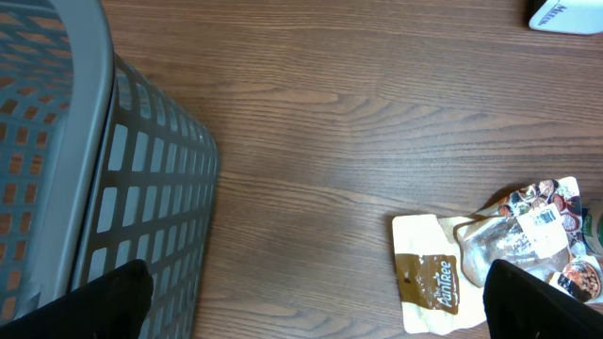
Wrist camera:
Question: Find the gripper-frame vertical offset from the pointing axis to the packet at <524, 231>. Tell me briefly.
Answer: Move the gripper 0.134 m down.

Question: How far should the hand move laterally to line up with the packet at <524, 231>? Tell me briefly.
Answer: It comes to 0.244 m right.

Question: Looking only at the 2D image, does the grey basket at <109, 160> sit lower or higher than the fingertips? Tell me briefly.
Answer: The grey basket at <109, 160> is higher in the 2D image.

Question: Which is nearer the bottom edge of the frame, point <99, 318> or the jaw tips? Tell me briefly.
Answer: Point <99, 318> is closer to the bottom edge than the jaw tips.

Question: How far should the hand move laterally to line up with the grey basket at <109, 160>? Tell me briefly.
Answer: It comes to 0.104 m left.

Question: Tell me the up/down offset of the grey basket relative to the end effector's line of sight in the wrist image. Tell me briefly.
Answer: Estimate: 0.004 m up.

